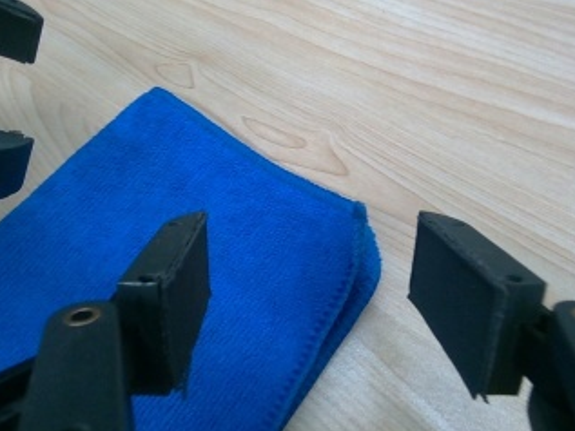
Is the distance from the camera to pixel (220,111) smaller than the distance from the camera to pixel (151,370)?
no

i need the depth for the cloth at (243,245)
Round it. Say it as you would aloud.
sixteen centimetres

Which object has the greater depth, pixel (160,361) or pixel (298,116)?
pixel (298,116)

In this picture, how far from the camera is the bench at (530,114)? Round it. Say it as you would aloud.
nineteen centimetres

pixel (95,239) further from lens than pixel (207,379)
yes

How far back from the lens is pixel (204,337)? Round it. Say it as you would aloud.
fifteen centimetres

